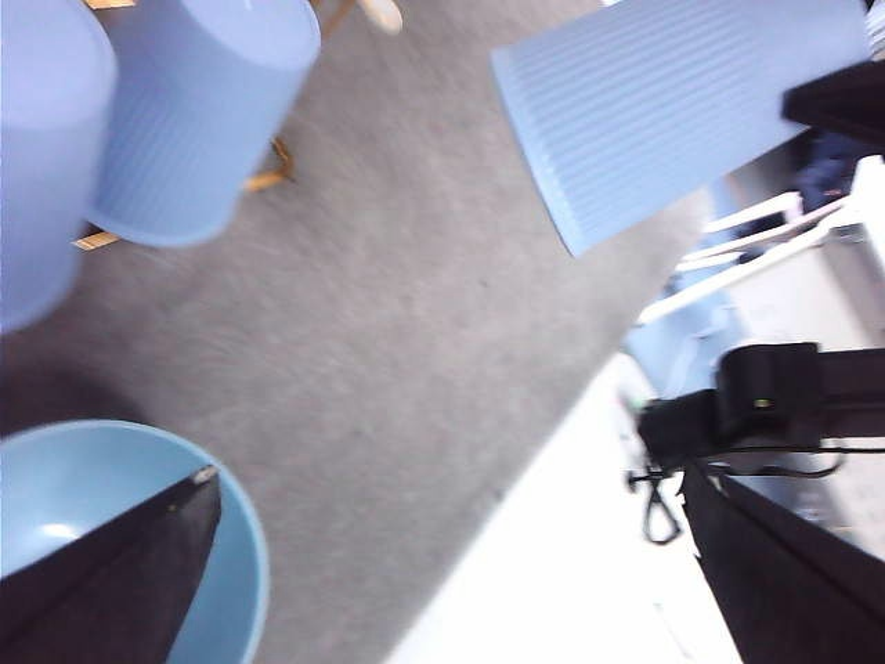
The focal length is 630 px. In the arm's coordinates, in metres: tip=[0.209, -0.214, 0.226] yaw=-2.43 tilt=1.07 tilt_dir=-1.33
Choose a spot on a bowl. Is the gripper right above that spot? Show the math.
Bowl: at (241, 566)
Spot straight below the gripper: (131, 609)
Error right in the picture ≈ 0.024 m
Error up in the picture ≈ 0.012 m
Picture right, in the arm's axes = (cos(yaw), sin(yaw)) = (cos(-2.43), sin(-2.43)) = (-0.757, -0.653)
Picture up, in the arm's axes = (-sin(yaw), cos(yaw)) = (0.653, -0.757)
Move = error right × picture right + error up × picture up = 0.024 × (-0.757, -0.653) + 0.012 × (0.653, -0.757) = (-0.010, -0.025) m
Goal = tip + move = (0.209, -0.214) + (-0.010, -0.025) = (0.199, -0.239) m
Length of the move = √((-0.010)² + (-0.025)²) = 0.027 m
Lined up (within 0.02 m)? 0.027 ≥ 0.02, so no
